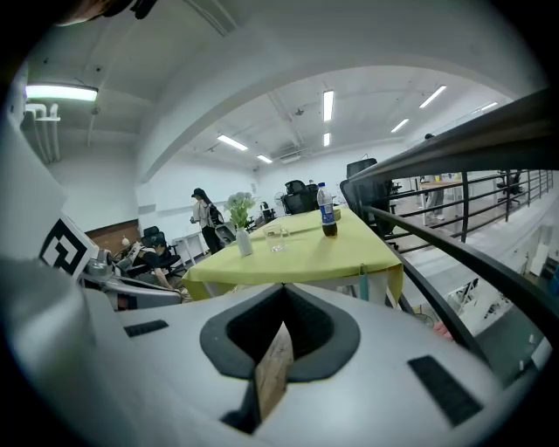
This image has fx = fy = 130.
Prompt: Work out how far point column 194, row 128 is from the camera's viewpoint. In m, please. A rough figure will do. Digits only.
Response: 1.3

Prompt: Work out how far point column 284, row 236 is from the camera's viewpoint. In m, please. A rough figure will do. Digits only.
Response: 0.7

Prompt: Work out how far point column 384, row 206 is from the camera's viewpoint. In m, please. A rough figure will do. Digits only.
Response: 1.1

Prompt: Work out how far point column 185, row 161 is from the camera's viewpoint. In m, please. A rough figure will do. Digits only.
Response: 3.2

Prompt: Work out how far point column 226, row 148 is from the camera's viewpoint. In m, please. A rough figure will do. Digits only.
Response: 4.0

